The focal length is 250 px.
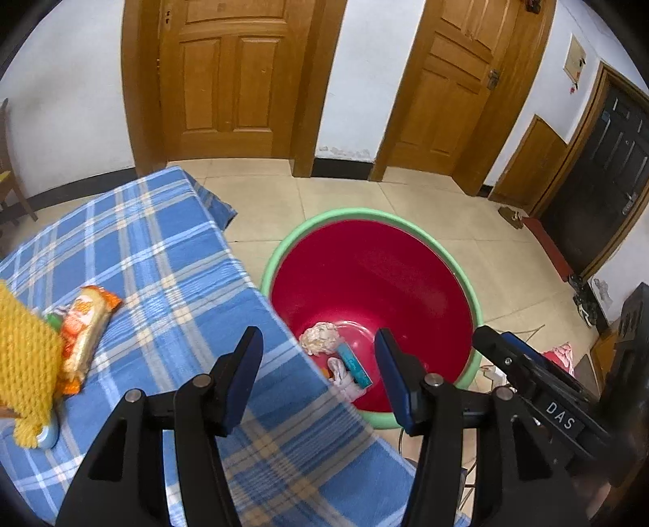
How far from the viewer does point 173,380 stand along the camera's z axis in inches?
5.46

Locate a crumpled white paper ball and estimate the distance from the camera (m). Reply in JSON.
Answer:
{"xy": [321, 337], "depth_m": 0.427}

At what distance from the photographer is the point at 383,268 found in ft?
1.19

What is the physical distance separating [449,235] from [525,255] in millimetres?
762

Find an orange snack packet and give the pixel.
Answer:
(83, 333)

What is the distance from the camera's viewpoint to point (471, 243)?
49.31 inches

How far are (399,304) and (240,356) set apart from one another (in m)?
0.35

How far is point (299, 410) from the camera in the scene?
0.15m

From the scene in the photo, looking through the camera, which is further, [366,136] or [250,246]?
[366,136]

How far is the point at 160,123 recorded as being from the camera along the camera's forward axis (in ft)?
3.27

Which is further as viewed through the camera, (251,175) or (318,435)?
(251,175)

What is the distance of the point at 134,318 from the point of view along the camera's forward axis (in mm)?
158

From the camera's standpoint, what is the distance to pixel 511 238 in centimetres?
142.2

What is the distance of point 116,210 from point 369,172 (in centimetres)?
135.2

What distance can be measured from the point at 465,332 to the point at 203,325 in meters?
0.26

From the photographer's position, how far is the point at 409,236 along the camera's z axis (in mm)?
306

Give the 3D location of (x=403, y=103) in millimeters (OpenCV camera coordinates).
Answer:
(422, -852, 1029)

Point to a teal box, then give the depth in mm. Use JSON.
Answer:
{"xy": [355, 365], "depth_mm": 373}

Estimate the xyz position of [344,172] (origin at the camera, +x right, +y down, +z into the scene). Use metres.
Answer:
(0.128, -0.545, 1.339)

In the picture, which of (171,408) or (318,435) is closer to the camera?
(171,408)

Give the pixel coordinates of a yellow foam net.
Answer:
[24, 357]

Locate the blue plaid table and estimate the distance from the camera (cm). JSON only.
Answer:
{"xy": [162, 260], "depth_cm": 19.9}
